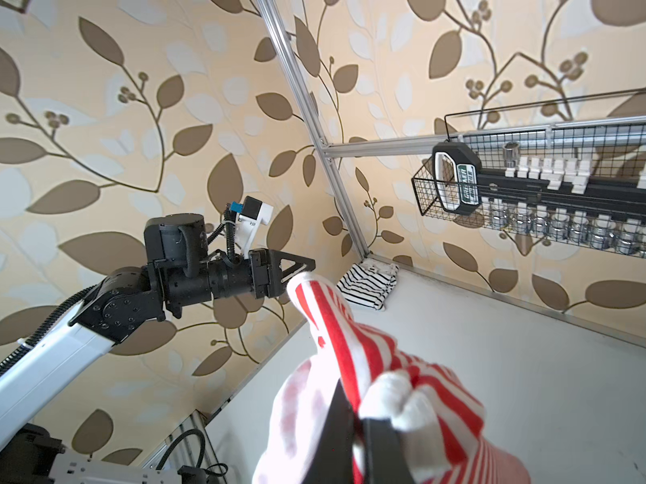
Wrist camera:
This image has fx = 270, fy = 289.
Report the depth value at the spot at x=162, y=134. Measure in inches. about 27.1 inches
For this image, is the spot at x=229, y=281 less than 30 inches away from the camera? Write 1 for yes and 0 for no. 1
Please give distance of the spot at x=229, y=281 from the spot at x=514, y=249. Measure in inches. about 24.4 inches
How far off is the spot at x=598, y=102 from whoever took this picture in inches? about 13.9 inches
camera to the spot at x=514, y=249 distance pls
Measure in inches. about 23.4 inches
